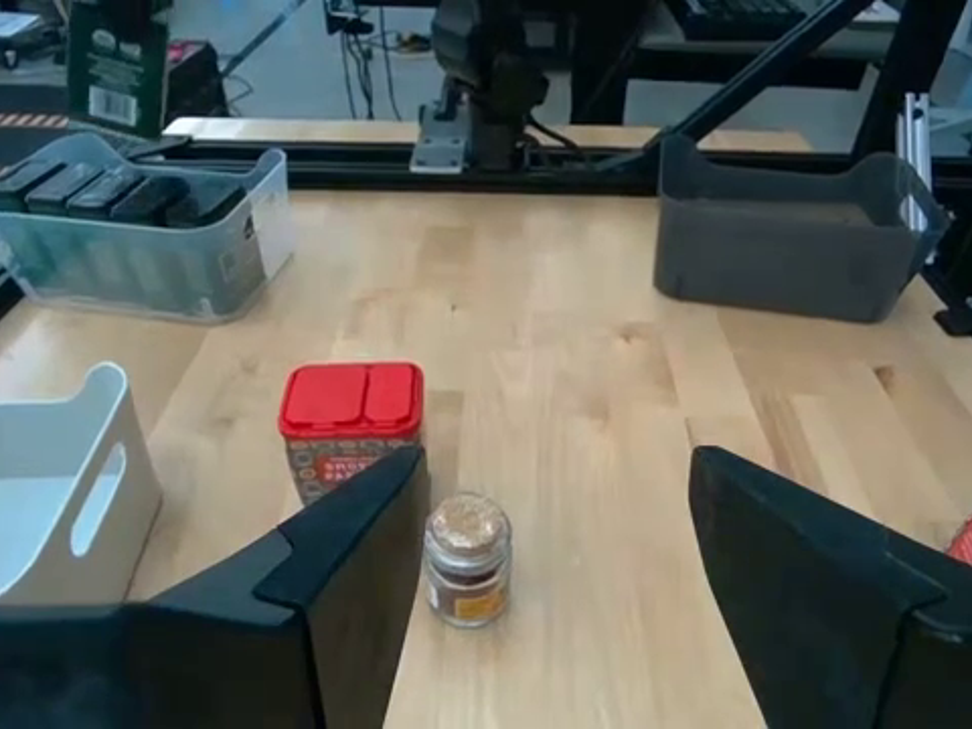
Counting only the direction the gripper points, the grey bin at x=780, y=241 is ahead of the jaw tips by 37 centimetres.
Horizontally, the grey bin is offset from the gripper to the right.
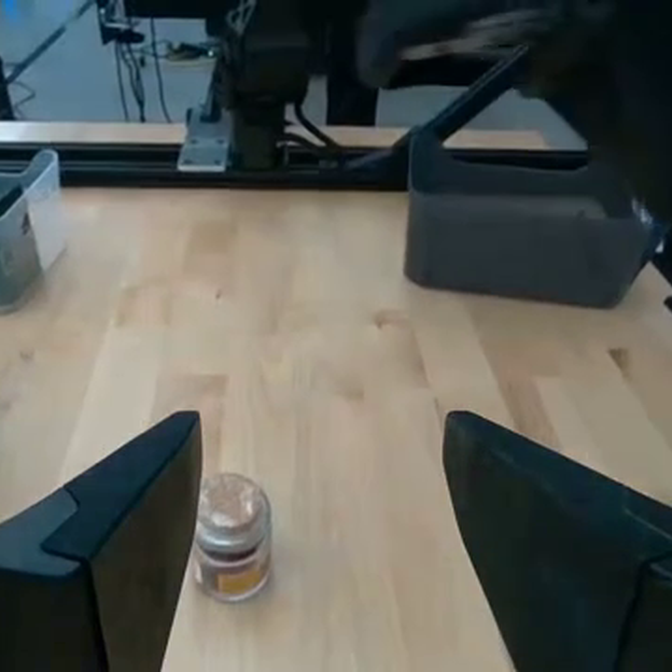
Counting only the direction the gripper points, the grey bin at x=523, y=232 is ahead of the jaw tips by 36 centimetres.
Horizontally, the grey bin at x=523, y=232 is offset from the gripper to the right.
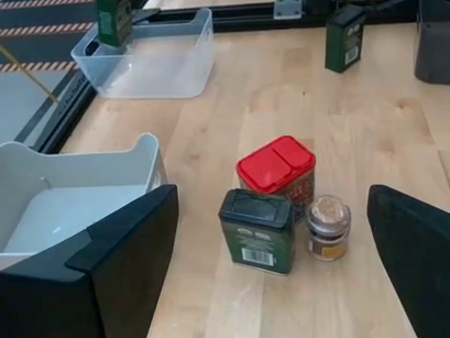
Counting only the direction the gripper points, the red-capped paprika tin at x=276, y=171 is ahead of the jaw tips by 19 centimetres.
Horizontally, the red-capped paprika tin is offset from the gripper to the right.
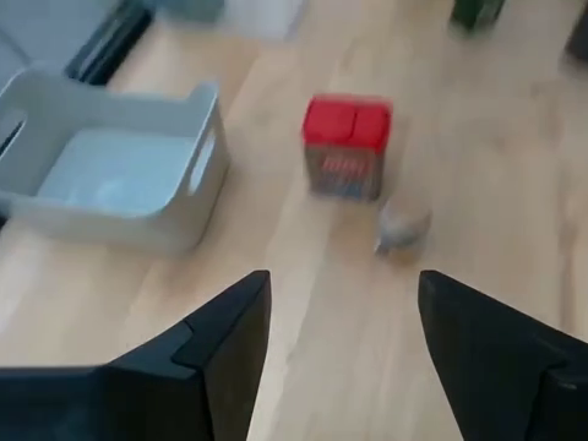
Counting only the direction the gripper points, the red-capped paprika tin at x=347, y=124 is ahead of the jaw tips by 21 centimetres.
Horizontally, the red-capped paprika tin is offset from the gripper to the right.
